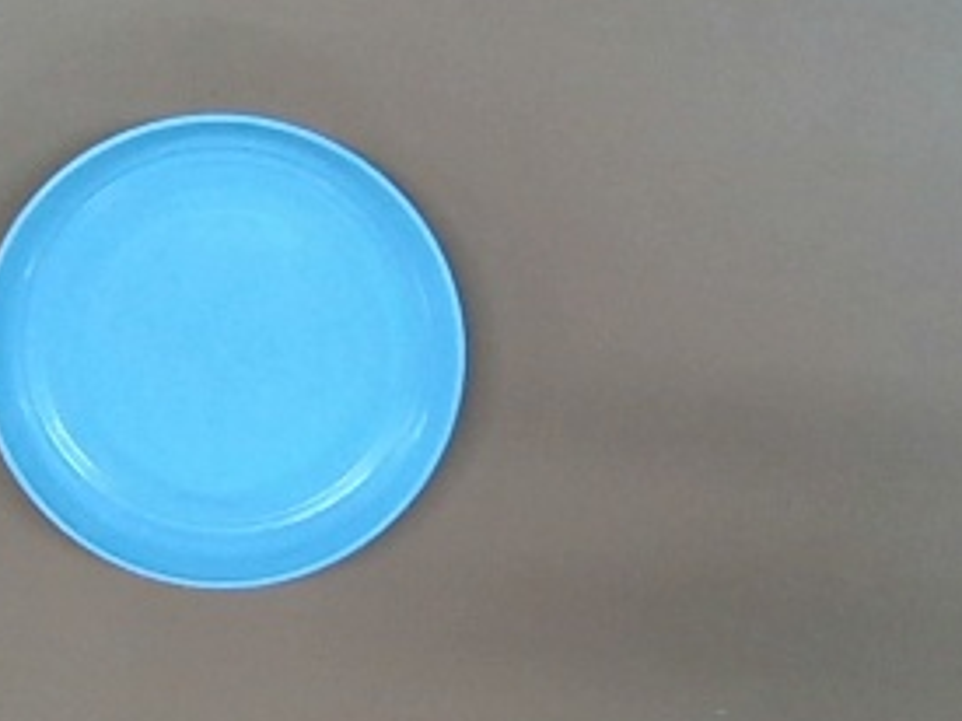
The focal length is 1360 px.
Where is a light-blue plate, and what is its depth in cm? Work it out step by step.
Location: (218, 348)
Endpoints: (220, 117), (220, 586)
Size in pixels = 586 - 117 = 469 px
Physical size: about 19.8 cm
Depth = focal length * physical size / size in pixels = 1360 * 19.8 / 469 = 57.4 cm
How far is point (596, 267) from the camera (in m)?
0.574
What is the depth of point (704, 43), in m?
0.552
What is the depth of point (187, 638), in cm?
61.0
